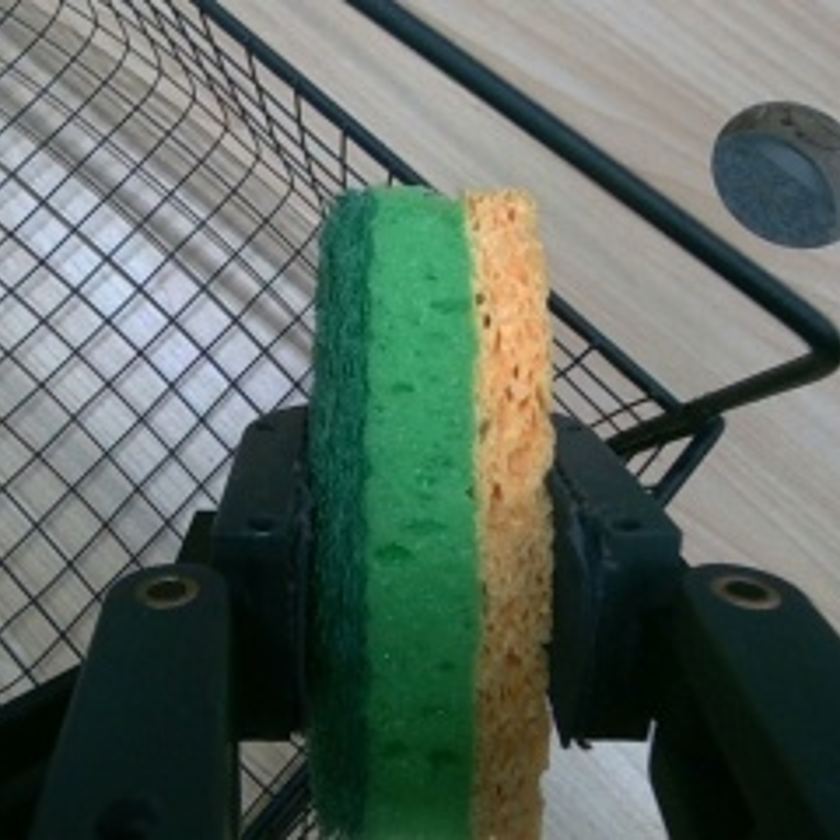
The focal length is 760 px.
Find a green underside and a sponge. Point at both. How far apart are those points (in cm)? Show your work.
Green underside: pixel (397, 337), depth: about 8.0 cm
Sponge: pixel (428, 411), depth: about 7.9 cm
Offset across the image: about 0.8 cm
Depth offset = 8.0 - 7.9 = 0.1 cm
Distance = sqrt(offset across the image^2 + depth offset^2) = sqrt(0.8^2 + 0.1^2) = 0.8 cm
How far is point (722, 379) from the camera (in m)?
0.215
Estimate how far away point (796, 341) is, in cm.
21.8
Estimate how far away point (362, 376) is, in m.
0.080
